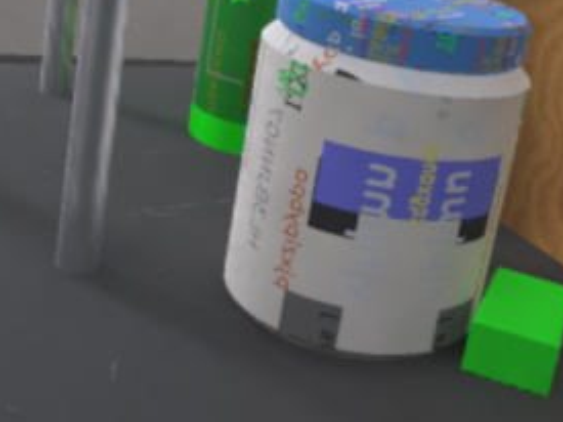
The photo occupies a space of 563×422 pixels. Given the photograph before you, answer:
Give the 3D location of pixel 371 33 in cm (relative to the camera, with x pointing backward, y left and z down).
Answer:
(-29.4, -2.6, -5.1)

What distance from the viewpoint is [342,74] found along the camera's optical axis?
0.978 feet

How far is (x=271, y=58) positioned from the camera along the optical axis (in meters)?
0.32

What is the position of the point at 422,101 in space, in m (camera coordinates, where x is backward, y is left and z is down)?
(-0.296, -0.041, -0.032)

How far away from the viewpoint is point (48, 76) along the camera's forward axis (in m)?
0.53

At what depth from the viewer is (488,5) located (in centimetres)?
33.8

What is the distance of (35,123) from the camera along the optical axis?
0.49m

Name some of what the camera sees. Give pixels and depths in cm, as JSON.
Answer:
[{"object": "jar", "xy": [375, 162], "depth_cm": 30.3}]

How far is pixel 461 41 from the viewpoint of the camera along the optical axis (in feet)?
0.96

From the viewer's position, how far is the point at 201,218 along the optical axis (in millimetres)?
420

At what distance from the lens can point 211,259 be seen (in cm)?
38.7
